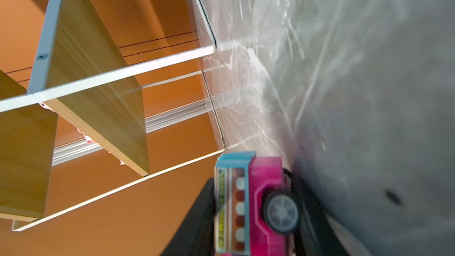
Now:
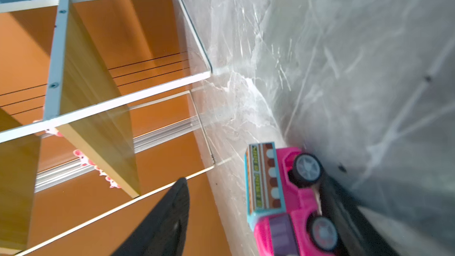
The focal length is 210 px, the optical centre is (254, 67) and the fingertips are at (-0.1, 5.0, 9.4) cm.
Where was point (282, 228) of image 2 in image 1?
out of view
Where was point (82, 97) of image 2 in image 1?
[79, 72]
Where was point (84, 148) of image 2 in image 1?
[82, 126]
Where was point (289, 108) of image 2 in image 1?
[301, 87]
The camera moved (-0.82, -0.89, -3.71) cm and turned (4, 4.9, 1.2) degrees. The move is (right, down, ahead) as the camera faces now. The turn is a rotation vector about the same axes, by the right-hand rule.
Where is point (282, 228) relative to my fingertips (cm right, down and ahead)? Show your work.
Same point in image 1: out of view, so can't triangulate
Depth ~ 7.6 cm
Right of the camera ~ 1.0 cm
Down from the camera ~ 5.4 cm
Offset = (right, down, depth) - fingertips = (1.0, 5.4, 7.6) - (-0.1, 5.0, 9.4) = (1.1, 0.4, -1.8) cm
Between the fingers? yes
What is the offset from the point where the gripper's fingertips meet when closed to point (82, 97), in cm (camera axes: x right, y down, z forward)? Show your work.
Same point in image 1: (79, 72)
Lens distortion: small
Without the rotation = (79, 72) rotated by (-4, -4.9, -1.2) degrees = (45, 92)
Shift in x = 45 - 82 = -37 px
Pixels from centre = 45 - 254 = -209 px
Depth = (focal length * move right - pixels from centre * move ahead) / shift = (210 * (-0.82) - (-209) * (-3.71)) / (-37) = (-172.2 - 775.39) / (-37) = -947.59 / (-37) = 25.6 cm
Right of the camera ~ -20.9 cm
Down from the camera ~ 3.4 cm
Offset = (right, down, depth) - fingertips = (-20.9, 3.4, 25.6) - (-0.1, 5.0, 9.4) = (-20.8, -1.6, 16.2) cm
Between the fingers? no
